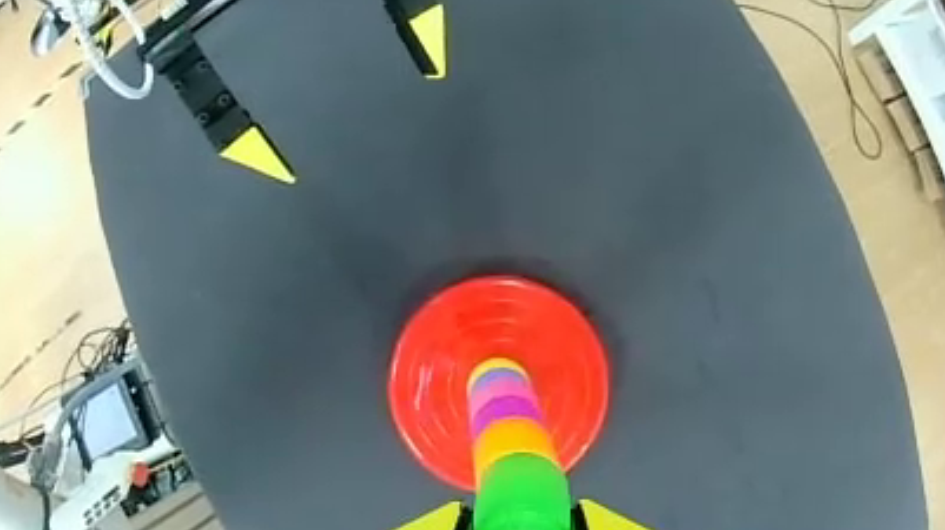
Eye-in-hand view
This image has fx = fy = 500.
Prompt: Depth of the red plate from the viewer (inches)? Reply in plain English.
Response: It's about 14.3 inches away.

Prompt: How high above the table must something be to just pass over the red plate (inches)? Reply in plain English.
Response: It reaches 1.0 inches.

